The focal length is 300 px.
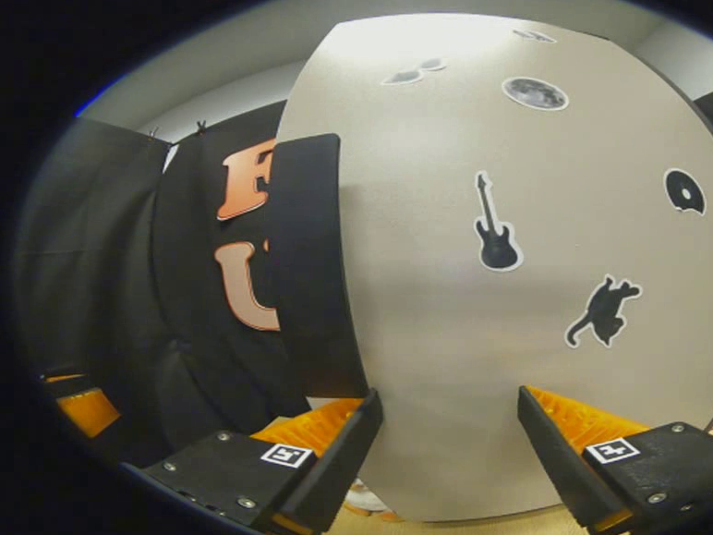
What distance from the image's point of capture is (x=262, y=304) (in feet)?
2.847

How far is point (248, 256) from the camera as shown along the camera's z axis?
2.914 ft

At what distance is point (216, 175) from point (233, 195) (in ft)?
0.416

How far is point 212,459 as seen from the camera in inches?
2.69

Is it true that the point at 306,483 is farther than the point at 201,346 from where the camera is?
No

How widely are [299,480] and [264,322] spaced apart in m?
0.848

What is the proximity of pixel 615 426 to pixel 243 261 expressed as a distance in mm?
938

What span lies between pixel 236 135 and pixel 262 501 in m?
1.121

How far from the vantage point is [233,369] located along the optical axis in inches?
34.61

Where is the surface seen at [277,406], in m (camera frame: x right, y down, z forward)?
(-0.284, 0.487, 0.871)

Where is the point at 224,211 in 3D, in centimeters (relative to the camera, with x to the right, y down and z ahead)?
(-42.9, -20.9, 89.4)

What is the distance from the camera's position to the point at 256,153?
0.894 metres

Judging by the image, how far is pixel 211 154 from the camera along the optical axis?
911 millimetres

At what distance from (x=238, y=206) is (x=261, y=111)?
406 mm

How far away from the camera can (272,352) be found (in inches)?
34.35

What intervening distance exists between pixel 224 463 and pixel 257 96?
4.129ft

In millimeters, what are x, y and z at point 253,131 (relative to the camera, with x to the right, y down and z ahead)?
(-381, -524, 906)

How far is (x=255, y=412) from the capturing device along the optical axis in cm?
86.2

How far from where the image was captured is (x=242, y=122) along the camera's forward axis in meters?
0.916
